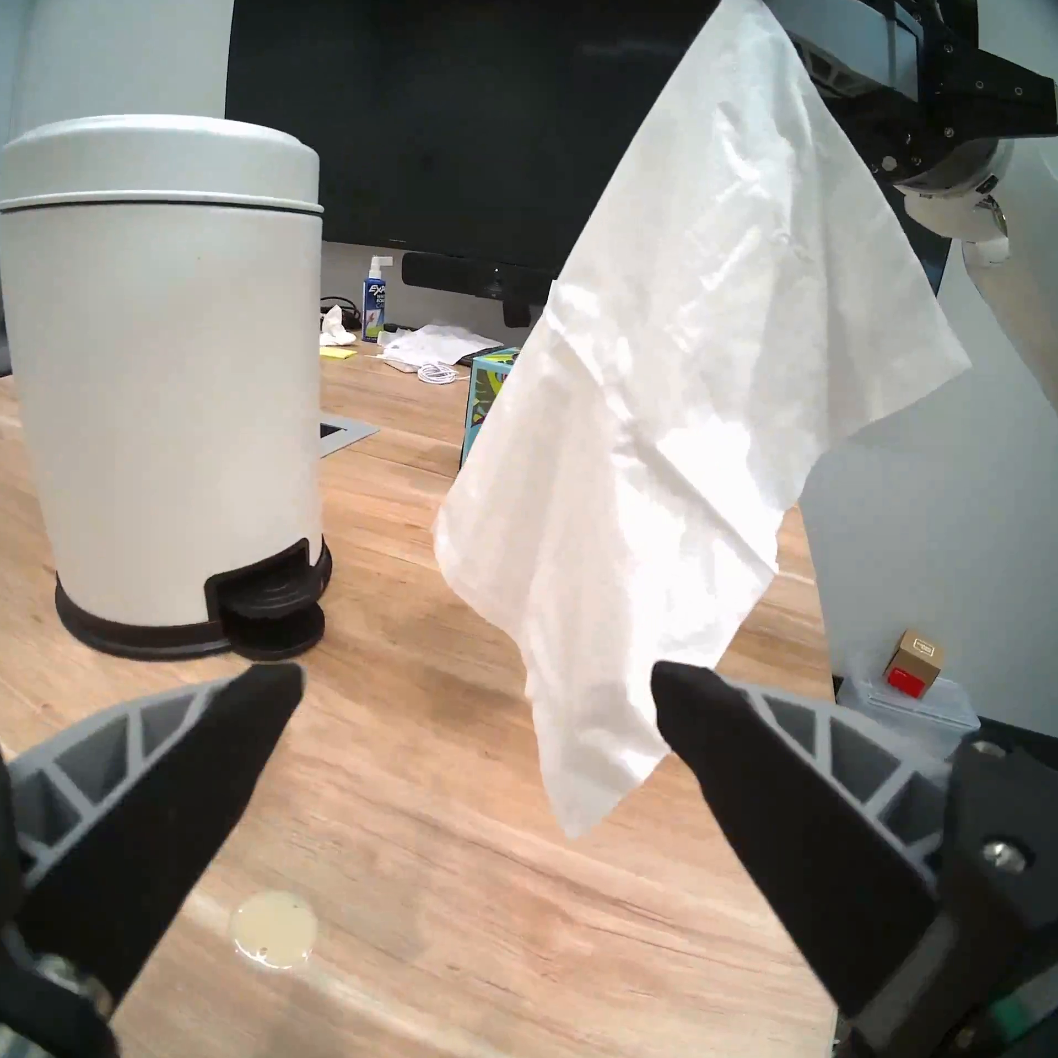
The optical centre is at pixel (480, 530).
**Question:** Where would the tissue be in the camera's coordinate system (x forward, y right, z up)? Give x, y, z in centimetres.
**Answer:** (14.1, 5.3, 3.9)

**Question:** Measured from the camera, what are the coordinates of the spill along x forward, y right, z up? Please use centimetres.
**Answer:** (17.9, -7.8, -14.9)

